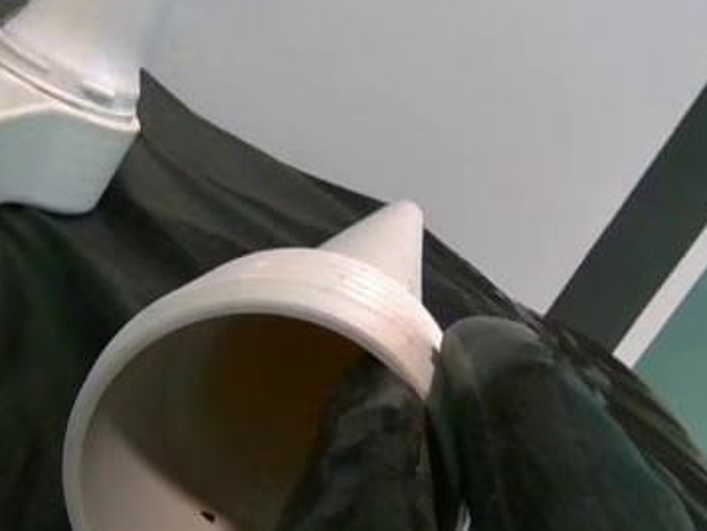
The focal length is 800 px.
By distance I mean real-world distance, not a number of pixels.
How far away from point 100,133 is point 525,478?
0.931 feet

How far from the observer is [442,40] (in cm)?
58.9

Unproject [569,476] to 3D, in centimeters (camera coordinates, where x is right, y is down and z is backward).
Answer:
(1.6, 1.6, -6.0)

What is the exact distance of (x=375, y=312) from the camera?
0.10m

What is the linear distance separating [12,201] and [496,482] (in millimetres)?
264

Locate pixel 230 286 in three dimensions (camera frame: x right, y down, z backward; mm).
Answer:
(-14, 2, -95)

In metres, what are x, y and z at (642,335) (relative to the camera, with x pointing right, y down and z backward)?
(0.241, 0.059, -0.664)

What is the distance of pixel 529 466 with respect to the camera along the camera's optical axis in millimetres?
62

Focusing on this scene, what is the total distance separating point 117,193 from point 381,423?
1.053ft

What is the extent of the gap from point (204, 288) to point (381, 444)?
0.04 m

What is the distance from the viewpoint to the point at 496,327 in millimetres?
86

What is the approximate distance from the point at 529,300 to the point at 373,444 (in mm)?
588

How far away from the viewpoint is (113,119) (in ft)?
1.05

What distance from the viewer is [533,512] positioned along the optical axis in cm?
5.8

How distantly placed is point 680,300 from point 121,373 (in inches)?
25.01

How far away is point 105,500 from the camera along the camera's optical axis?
10.5 cm

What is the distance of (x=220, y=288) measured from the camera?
95 mm

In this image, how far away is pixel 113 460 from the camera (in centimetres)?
10.8
